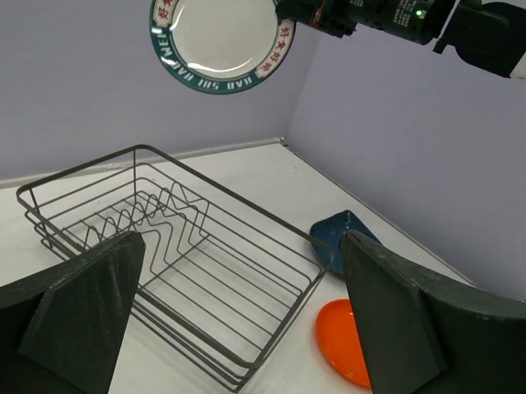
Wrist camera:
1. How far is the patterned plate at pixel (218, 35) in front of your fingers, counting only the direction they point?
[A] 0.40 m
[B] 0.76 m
A
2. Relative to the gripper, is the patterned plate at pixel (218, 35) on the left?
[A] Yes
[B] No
A
